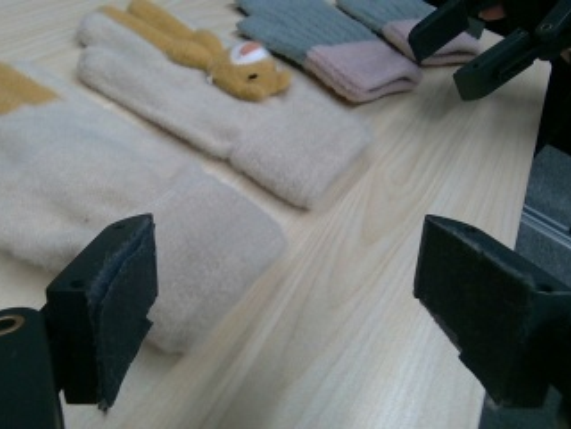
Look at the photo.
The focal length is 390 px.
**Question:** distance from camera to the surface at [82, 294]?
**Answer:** About 6.2 cm

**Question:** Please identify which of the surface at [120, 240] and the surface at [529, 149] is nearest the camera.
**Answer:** The surface at [120, 240]

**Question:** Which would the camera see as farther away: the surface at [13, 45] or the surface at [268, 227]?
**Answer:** The surface at [13, 45]

